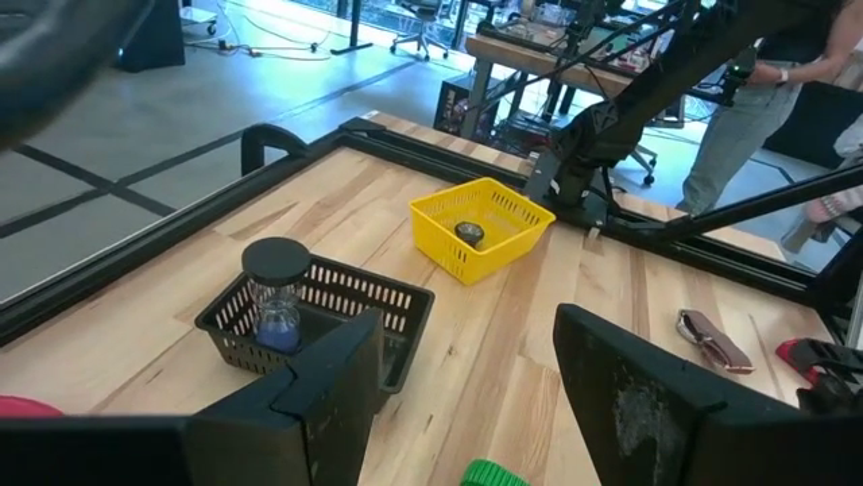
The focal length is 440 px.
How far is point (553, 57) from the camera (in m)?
1.756
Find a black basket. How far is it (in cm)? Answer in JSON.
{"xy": [343, 289], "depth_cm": 39.3}
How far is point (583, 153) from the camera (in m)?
0.579
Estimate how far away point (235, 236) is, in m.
0.476
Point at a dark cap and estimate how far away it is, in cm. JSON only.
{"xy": [277, 257], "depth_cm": 30.6}
